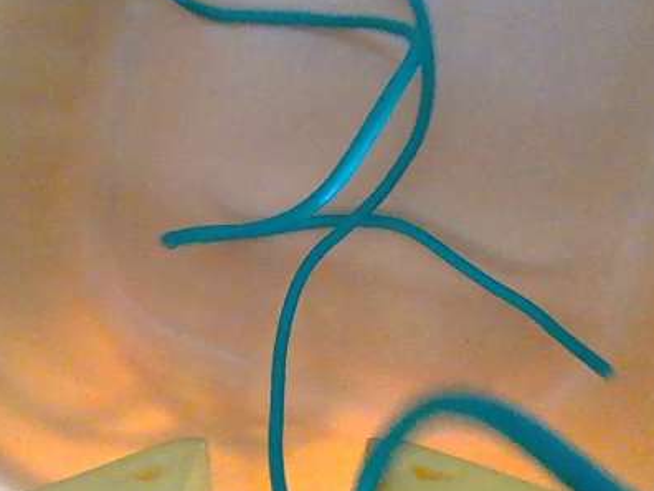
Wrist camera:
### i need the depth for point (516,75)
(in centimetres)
15.2 centimetres

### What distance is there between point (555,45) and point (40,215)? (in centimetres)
12.7 centimetres

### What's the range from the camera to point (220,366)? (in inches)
6.6 inches

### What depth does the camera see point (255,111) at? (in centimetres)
15.8 centimetres

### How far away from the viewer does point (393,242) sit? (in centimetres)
16.0 centimetres

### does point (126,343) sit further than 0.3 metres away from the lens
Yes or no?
no

